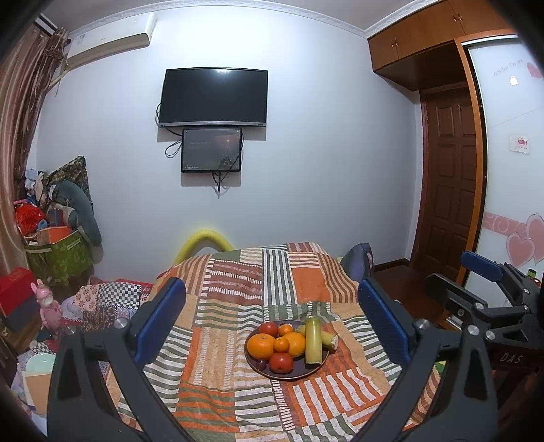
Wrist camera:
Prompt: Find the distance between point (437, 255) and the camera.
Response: 1.66 m from the camera.

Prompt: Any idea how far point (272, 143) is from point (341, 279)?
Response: It's about 1.05 m.

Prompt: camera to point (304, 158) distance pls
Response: The depth is 1.51 m.

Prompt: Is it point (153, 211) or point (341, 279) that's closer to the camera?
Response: Point (341, 279) is nearer.

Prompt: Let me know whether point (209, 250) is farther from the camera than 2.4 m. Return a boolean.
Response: false

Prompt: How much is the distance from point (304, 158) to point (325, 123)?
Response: It comes to 0.35 m.

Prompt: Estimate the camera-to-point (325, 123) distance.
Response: About 1.49 m.

